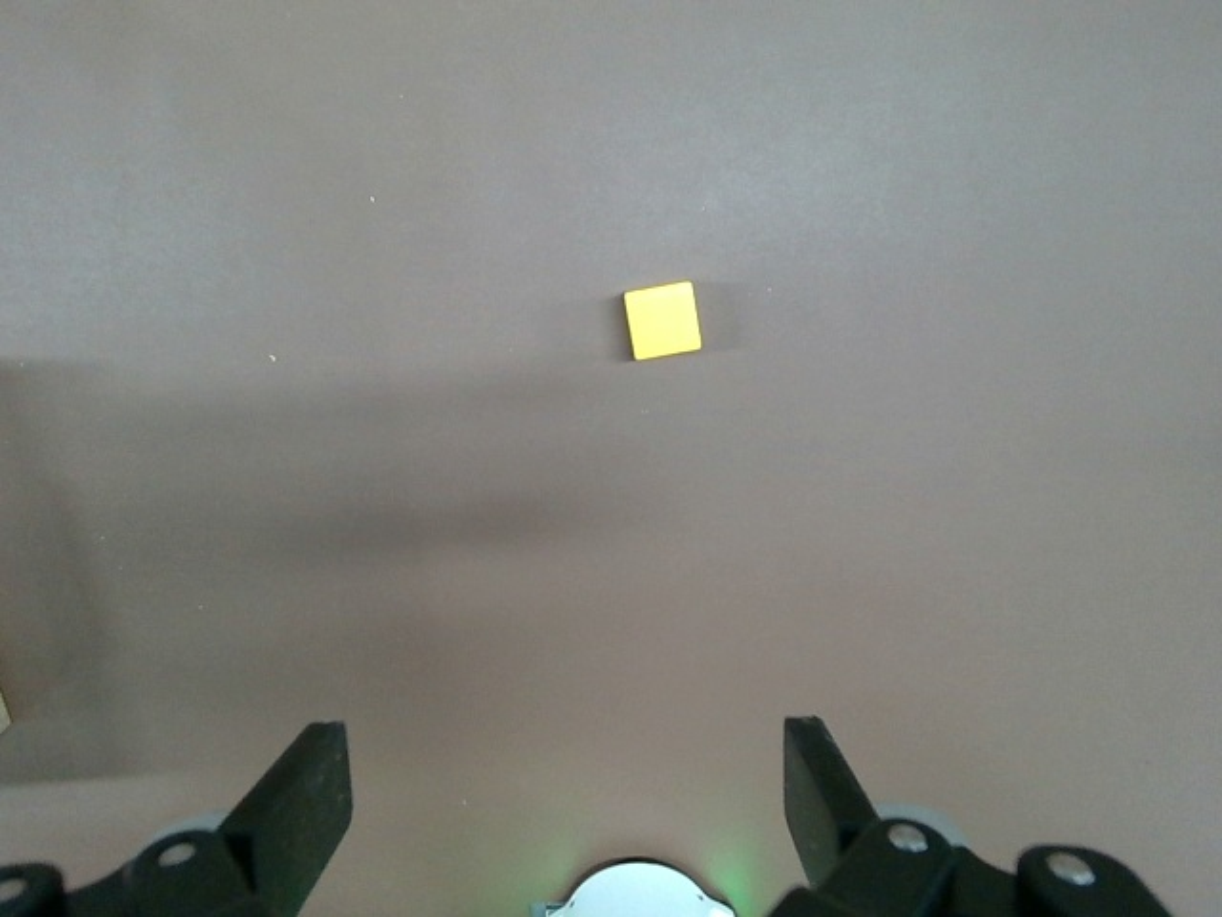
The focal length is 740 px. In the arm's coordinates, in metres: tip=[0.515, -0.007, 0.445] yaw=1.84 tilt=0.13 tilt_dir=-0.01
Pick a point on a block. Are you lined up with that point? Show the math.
Block: at (663, 325)
Where the gripper would land: (616, 401)
Offset right in the picture ≈ 0.037 m
Offset up in the picture ≈ 0.061 m
Picture right, in the arm's axes = (cos(yaw), sin(yaw)) = (cos(1.84), sin(1.84)) = (-0.266, 0.964)
Picture up, in the arm's axes = (-sin(yaw), cos(yaw)) = (-0.964, -0.266)
Move = offset right × picture right + offset up × picture up = 0.037 × (-0.266, 0.964) + 0.061 × (-0.964, -0.266) = (-0.069, 0.019) m
New position = tip + move = (0.515, -0.007) + (-0.069, 0.019) = (0.446, 0.012) m
Distance to move = √((-0.069)² + 0.019²) = 0.072 m
Lined up (within 0.02 m)? 0.072 ≥ 0.02, so no
